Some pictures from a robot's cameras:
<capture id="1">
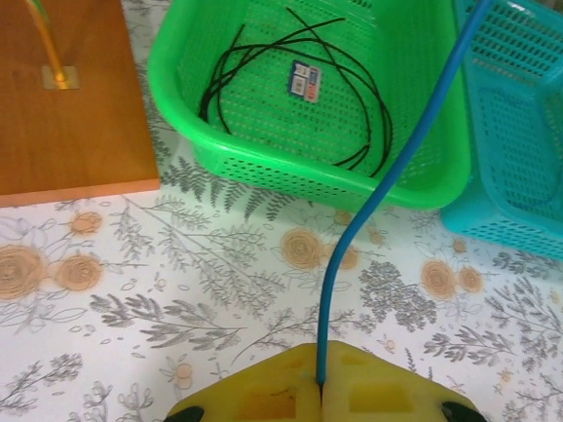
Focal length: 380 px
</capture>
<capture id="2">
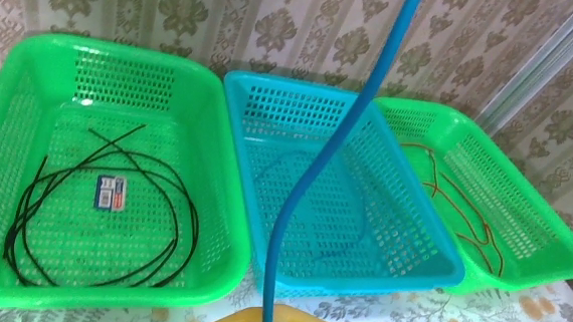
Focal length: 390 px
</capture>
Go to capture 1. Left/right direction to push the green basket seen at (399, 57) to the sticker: left.
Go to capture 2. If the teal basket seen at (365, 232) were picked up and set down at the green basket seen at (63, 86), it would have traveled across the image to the left.
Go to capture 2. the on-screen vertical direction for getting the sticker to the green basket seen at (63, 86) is up
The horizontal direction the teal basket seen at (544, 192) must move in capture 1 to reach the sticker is left.
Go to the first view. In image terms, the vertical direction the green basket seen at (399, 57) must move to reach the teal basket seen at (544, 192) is down.
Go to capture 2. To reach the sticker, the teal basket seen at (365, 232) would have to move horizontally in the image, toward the left.
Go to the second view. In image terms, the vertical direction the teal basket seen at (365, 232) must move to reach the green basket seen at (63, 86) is up.
